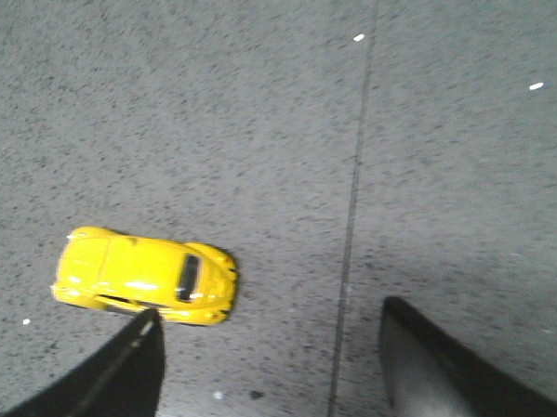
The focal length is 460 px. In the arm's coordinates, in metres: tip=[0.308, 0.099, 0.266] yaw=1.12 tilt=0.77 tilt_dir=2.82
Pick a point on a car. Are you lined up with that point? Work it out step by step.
Car: pixel (145, 275)
Going straight down, the gripper lands at: (315, 376)
Error right in the picture: about -0.087 m
Error up in the picture: about 0.051 m
Picture right, in the arm's axes = (cos(yaw), sin(yaw)) = (cos(1.12), sin(1.12)) = (0.436, 0.900)
Picture up, in the arm's axes = (-sin(yaw), cos(yaw)) = (-0.900, 0.436)
Move = error right * picture right + error up * picture up = -0.087 * (0.436, 0.900) + 0.051 * (-0.900, 0.436) = (-0.084, -0.056) m
Target = tip + move = (0.308, 0.099) + (-0.084, -0.056) = (0.224, 0.043) m
Length of the move = sqrt((-0.084)^2 + (-0.056)^2) = 0.101 m
Lined up (within 0.02 m)? 0.101 >= 0.02, so no
